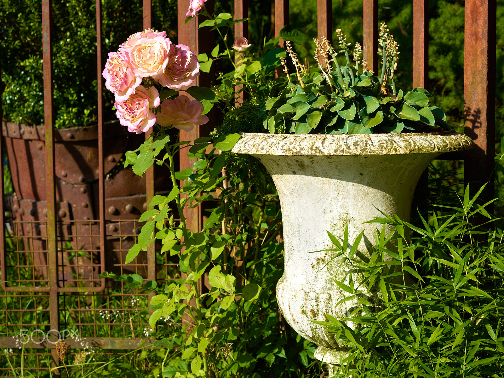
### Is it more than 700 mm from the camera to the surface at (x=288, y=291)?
yep

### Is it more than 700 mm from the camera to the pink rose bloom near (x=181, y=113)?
yep

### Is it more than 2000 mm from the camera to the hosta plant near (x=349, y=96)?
nope

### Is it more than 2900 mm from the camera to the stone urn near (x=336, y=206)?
nope

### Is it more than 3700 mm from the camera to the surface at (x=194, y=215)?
nope

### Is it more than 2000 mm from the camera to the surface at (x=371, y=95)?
nope

